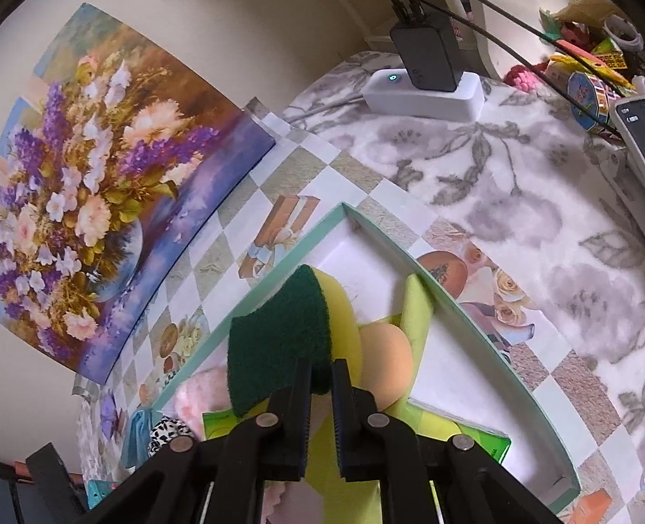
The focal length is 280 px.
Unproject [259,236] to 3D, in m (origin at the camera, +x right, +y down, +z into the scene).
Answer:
(-0.063, -0.026, 0.271)

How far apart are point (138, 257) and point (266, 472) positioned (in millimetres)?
380

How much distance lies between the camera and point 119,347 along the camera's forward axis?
1.276ft

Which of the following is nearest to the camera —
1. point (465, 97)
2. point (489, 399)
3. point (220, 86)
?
point (489, 399)

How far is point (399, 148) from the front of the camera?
0.731ft

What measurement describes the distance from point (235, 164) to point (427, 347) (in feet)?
1.004

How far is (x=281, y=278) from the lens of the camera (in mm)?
209

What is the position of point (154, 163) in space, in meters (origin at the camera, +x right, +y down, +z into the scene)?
(-0.211, -0.132, 0.291)

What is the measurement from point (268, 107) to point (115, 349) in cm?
49.6

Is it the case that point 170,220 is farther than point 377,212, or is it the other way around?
point 170,220

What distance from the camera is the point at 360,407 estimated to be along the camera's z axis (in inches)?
3.21

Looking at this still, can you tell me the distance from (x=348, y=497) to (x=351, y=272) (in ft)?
0.486

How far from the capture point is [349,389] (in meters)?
0.089

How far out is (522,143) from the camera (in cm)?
16.2

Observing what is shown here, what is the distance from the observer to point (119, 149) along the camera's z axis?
10.32 inches

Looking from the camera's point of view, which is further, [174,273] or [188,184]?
[174,273]

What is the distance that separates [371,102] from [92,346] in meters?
0.583

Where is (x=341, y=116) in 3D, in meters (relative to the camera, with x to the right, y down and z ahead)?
(0.022, -0.168, 0.286)

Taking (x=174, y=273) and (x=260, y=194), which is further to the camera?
(x=174, y=273)

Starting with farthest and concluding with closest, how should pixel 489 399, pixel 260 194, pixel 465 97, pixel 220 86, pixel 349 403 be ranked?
pixel 220 86 > pixel 260 194 > pixel 465 97 > pixel 489 399 > pixel 349 403

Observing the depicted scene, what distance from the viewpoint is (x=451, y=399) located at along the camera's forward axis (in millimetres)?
128

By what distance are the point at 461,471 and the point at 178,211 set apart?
38.3 cm

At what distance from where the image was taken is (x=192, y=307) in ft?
0.964
